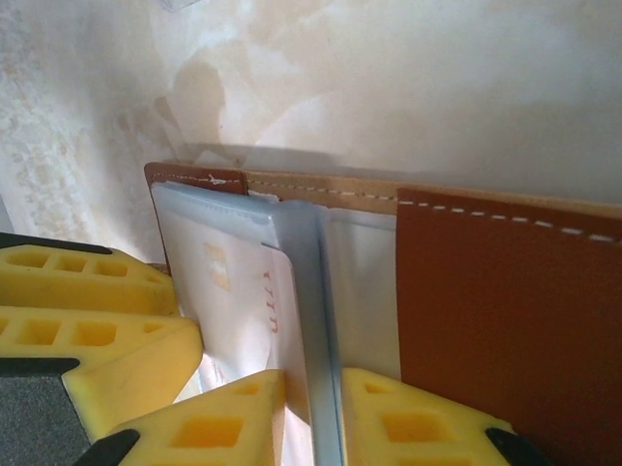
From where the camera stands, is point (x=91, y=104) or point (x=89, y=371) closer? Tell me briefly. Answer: Going with point (x=89, y=371).
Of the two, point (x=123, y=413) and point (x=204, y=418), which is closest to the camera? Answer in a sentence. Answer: Point (x=204, y=418) is closer.
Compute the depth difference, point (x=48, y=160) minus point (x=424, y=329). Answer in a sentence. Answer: The gap is 0.183 m.
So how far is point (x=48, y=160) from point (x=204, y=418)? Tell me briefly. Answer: 0.250 m
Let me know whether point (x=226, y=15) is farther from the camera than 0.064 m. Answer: yep
